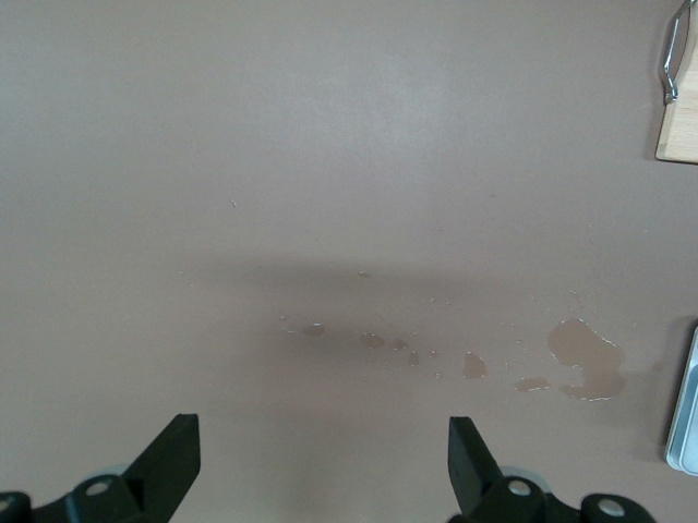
At what distance from the camera does the surface at (86, 450) appear? In centimeters, please. Answer in a sentence.
The camera is separated from the surface at (86, 450) by 58.4cm.

Is the surface at (136, 484) more remote from the camera than the surface at (223, 371)? (yes/no)
No

What's the depth to the surface at (649, 133)? In centimeters, please. Answer in a sentence.
The surface at (649, 133) lies at roughly 47.7cm from the camera.

Estimate the camera's range to the surface at (192, 193). In centimeters, please. Answer in a sentence.
In camera coordinates, the surface at (192, 193) has a depth of 50.8cm.

Judging from the image, how far is the surface at (136, 484) from the surface at (86, 450)? In centimeters, please. Answer in a sentence.
The real-world distance between the surface at (136, 484) and the surface at (86, 450) is approximately 59.9cm.

Please report the distance between the lens and the surface at (380, 386). In centimeters, please. Answer in a sentence.
The estimated depth of the surface at (380, 386) from the camera is 55.0cm.

